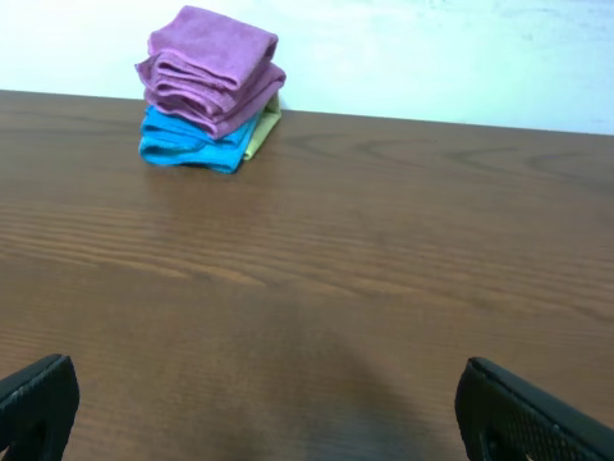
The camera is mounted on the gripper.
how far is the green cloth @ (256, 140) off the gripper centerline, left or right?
Roughly 1.0 centimetres left.
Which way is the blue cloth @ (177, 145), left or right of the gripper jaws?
Left, that's it.
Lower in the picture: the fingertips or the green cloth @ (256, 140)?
The fingertips are lower in the picture.
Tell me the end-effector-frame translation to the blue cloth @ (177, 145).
It's 9.5 centimetres left, 4.3 centimetres down and 37.6 centimetres forward.
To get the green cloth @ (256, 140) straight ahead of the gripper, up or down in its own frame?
You'd move down.
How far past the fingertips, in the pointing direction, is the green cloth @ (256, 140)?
Approximately 42.9 centimetres.
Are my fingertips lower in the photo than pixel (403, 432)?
No.
